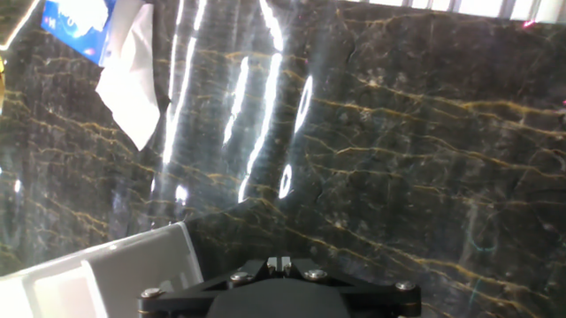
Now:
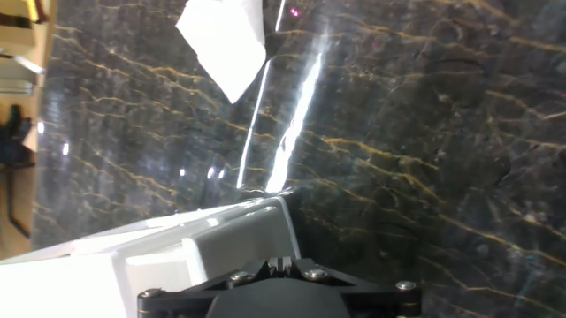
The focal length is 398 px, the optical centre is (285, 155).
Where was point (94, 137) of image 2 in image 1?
[41, 182]
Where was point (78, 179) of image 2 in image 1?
[31, 219]
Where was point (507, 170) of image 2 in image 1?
[320, 191]
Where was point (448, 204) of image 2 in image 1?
[289, 218]
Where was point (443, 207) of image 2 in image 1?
[286, 220]
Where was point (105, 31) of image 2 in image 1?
[44, 94]
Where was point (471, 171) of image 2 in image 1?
[300, 193]
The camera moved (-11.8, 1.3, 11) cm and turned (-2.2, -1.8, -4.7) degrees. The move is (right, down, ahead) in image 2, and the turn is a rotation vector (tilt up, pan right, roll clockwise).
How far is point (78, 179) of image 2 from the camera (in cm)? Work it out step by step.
Match in image 1: (31, 219)
Lens distortion: small
Corrected for the turn = (31, 219) rotated by (2.2, 1.8, 4.7) degrees = (46, 182)
Shift in x = 46 − 78 = -32 px
Pixels from centre = 46 − 285 = -239 px
Depth = (focal length × move right − pixels from centre × move ahead) / shift = (398 × (-11.8) − (-239) × 11) / (-32) = (-4696.4 − (-2629)) / (-32) = -2067.4 / (-32) = 64.6 cm
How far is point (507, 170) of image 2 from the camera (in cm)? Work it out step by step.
Match in image 1: (320, 191)
Lens distortion: small
Corrected for the turn = (320, 191) rotated by (2.2, 1.8, 4.7) degrees = (330, 179)
Shift in x = 330 − 507 = -177 px
Pixels from centre = 330 − 285 = 45 px
Depth = (focal length × move right − pixels from centre × move ahead) / shift = (398 × (-11.8) − 45 × 11) / (-177) = (-4696.4 − 495) / (-177) = -5191.4 / (-177) = 29.3 cm
